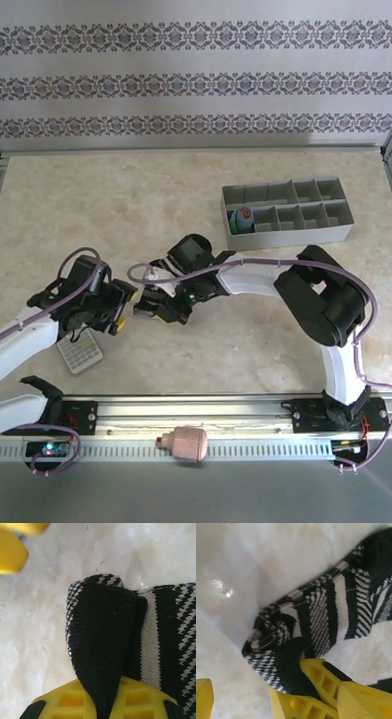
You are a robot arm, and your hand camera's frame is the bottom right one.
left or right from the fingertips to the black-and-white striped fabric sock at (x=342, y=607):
Right
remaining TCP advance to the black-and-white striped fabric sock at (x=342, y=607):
8.9 centimeters
